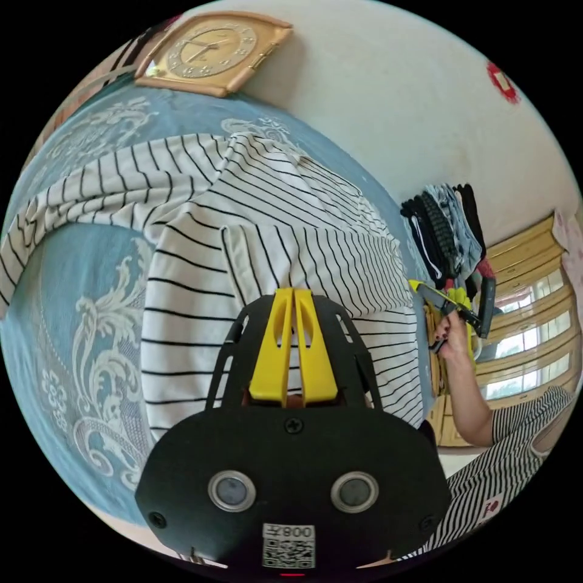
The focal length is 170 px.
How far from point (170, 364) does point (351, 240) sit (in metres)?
0.416

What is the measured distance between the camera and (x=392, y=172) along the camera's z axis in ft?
2.392

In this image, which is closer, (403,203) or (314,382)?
(314,382)

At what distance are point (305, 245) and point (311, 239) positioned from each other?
26 millimetres

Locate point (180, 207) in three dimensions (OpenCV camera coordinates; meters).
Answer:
(-0.147, -0.113, 0.170)

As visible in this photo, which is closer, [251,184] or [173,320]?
[173,320]

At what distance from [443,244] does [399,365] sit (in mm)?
751

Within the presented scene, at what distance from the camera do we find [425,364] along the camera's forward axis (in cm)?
50.9

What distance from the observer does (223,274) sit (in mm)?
198

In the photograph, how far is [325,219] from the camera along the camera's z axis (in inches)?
13.99

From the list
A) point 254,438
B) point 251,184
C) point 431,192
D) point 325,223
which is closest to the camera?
point 254,438

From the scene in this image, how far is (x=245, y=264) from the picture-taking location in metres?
0.216

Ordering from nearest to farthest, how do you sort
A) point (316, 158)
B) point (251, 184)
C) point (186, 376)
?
point (186, 376) → point (251, 184) → point (316, 158)

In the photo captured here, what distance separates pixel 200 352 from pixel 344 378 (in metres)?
0.154

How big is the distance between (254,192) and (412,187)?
3.506ft

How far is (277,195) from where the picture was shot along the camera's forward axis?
293 millimetres

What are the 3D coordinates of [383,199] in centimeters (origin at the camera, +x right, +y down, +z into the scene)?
(47.4, -52.3, 76.7)

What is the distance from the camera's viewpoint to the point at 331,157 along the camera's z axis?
51.9cm

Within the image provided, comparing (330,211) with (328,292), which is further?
(330,211)

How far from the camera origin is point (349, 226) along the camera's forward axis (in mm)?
410

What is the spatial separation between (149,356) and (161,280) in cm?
7.4

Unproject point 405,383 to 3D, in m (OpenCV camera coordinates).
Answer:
(0.305, 0.241, 0.382)

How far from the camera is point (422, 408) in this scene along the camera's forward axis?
1.345ft
